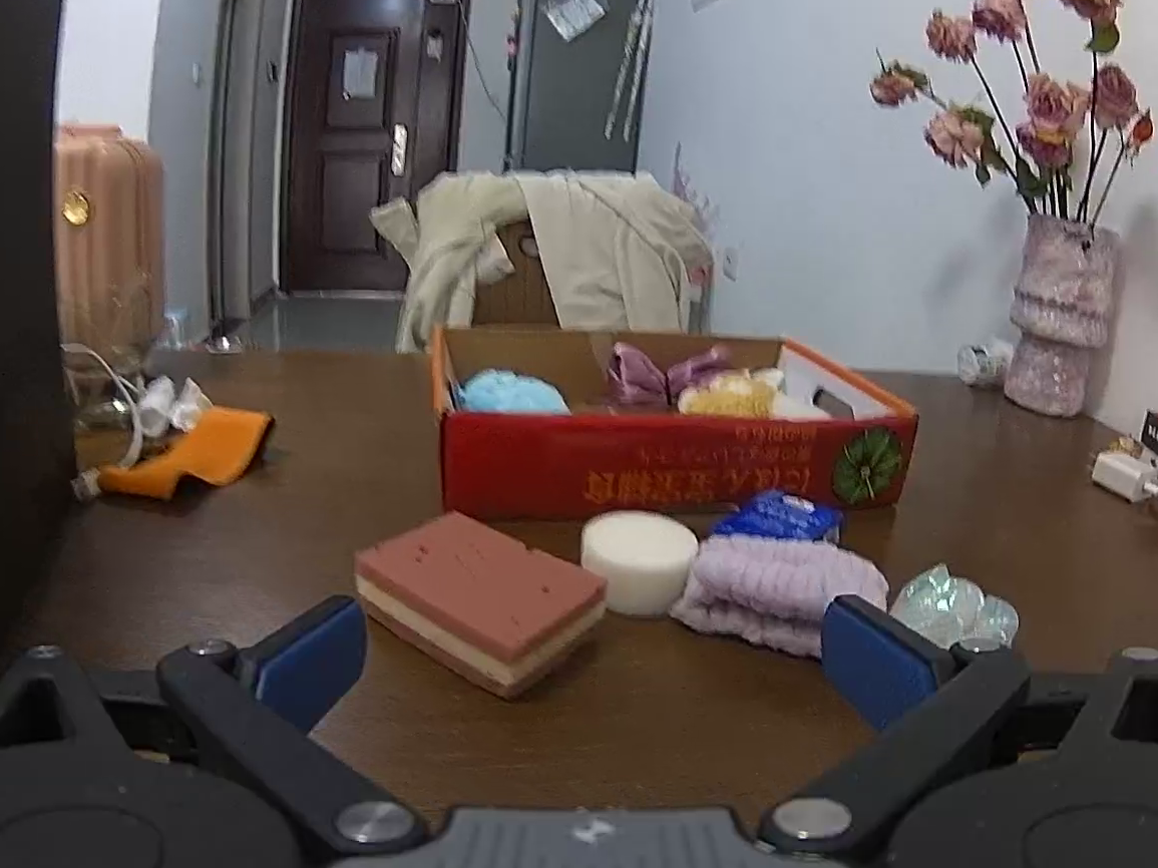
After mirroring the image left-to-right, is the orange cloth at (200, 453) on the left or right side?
right
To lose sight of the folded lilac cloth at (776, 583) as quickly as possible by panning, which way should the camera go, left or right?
left
